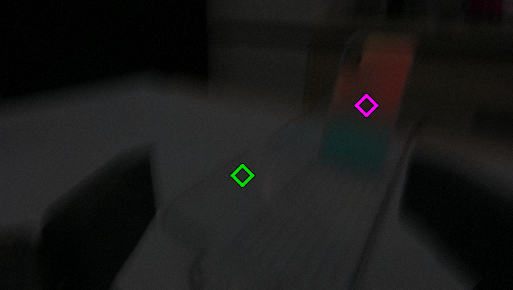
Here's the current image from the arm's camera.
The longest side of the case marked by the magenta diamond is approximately 143 mm.
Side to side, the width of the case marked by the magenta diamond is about 71 mm.
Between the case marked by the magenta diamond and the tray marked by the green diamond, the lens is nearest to the tray.
